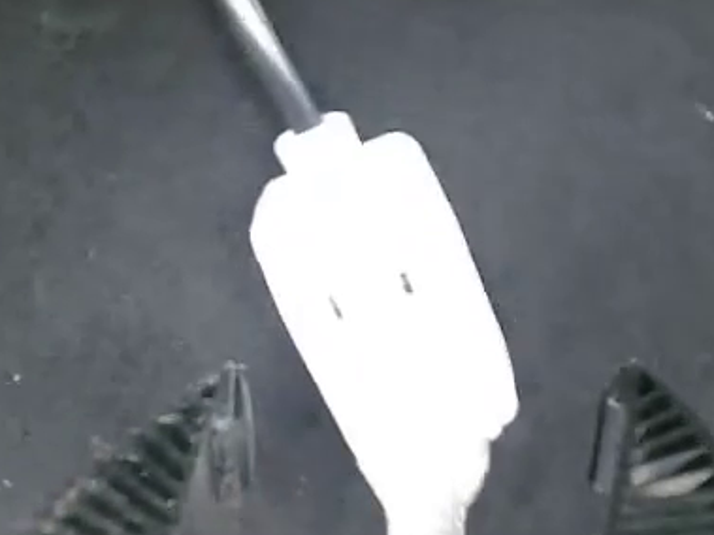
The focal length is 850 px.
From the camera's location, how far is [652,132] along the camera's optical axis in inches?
5.51

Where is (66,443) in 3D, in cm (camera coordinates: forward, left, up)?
(17.4, 6.0, -3.6)

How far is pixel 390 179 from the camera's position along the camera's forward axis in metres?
0.141

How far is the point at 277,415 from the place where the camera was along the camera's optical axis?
0.169m

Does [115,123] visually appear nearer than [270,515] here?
Yes

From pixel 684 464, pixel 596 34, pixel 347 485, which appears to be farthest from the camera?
pixel 347 485

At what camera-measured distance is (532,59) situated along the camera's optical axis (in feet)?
0.442

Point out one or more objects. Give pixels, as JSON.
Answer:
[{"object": "white outlet socket", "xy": [379, 304]}]

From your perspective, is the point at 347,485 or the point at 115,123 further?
the point at 347,485

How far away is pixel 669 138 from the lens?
0.140m

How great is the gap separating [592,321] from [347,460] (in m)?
0.056

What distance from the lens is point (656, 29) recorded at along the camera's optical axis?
132 millimetres

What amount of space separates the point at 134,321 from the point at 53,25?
55 millimetres

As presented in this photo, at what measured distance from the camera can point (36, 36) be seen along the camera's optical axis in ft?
0.442

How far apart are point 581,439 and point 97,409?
0.316 feet

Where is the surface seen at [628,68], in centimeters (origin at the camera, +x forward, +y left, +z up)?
(13.5, -4.2, 3.1)

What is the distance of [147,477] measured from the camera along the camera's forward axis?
10.1cm
